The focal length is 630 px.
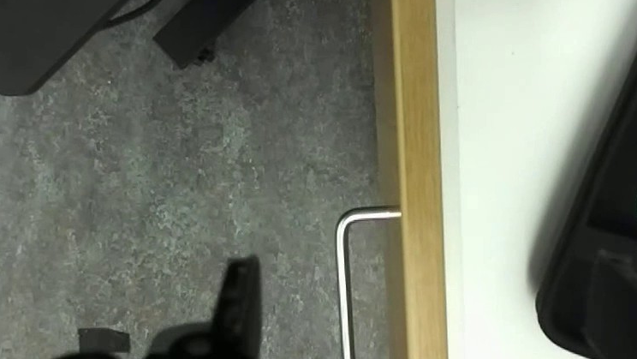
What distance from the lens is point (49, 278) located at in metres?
1.20

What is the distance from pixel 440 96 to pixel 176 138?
35.54 inches

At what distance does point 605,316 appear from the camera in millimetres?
154

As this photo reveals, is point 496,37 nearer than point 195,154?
Yes

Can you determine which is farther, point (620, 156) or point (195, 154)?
point (195, 154)

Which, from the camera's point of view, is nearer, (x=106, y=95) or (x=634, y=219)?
(x=634, y=219)

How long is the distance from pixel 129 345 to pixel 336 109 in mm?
612

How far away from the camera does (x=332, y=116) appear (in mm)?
1131

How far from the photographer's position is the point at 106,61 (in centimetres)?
113.6

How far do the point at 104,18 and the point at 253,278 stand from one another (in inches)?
11.43

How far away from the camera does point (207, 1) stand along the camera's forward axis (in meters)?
1.07

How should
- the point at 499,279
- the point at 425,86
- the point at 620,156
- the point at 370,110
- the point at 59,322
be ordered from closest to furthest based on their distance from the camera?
the point at 425,86 → the point at 620,156 → the point at 499,279 → the point at 370,110 → the point at 59,322

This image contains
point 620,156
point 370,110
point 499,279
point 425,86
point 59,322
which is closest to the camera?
point 425,86

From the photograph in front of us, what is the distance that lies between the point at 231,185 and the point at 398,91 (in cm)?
90.0

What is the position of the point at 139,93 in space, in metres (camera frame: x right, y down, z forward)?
(-0.325, -0.155, 1.141)

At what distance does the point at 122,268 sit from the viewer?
119.2 cm

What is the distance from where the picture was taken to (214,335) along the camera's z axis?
0.12m

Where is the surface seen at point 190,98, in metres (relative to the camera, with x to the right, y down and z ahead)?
(-0.232, -0.147, 1.139)

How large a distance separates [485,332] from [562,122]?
14.4 centimetres

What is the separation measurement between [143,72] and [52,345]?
1.878 feet

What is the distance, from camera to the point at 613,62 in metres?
0.38

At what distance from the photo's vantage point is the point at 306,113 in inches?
44.58

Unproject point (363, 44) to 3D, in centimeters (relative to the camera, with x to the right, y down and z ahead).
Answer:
(7.8, -23.6, 111.3)
